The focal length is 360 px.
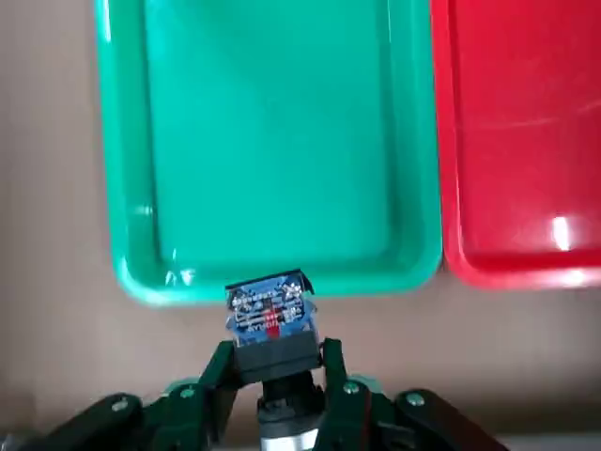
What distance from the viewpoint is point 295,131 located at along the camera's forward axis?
314 millimetres

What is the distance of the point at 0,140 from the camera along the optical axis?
0.325m

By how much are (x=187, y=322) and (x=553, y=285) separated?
0.302 meters

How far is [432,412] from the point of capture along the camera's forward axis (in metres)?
0.095

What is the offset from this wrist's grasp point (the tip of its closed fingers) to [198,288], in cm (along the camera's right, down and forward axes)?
(-7.4, -0.5, 13.7)

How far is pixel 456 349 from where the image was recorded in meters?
0.313

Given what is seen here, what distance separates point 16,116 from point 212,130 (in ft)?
0.587

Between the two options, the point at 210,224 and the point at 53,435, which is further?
the point at 210,224

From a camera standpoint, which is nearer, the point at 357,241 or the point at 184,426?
the point at 184,426

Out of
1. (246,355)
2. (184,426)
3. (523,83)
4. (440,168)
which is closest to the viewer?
(184,426)

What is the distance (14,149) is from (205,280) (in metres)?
0.212

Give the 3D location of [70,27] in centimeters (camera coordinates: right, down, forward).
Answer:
(-20.5, -17.7, 32.1)

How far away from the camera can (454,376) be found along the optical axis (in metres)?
0.314

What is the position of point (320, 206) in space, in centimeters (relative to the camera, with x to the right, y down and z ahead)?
(1.6, -1.8, 31.4)

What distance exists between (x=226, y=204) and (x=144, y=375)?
17.1 centimetres

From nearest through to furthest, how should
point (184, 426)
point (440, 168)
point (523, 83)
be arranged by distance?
point (184, 426) → point (440, 168) → point (523, 83)

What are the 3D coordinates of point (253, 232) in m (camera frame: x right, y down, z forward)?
(-0.042, 0.005, 0.317)

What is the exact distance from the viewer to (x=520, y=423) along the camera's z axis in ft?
1.023

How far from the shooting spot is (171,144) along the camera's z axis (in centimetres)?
31.9

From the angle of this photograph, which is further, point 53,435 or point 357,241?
point 357,241

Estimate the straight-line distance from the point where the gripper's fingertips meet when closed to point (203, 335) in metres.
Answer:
0.188

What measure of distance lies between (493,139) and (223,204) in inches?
9.35

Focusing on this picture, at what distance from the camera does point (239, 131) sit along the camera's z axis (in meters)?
0.316

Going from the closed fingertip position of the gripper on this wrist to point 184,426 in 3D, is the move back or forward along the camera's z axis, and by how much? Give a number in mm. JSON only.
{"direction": "back", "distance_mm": 70}

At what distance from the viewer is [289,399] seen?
14.1cm

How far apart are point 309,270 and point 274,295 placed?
0.529 ft

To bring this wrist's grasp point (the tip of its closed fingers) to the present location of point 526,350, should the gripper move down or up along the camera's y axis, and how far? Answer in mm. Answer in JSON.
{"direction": "down", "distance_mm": 52}
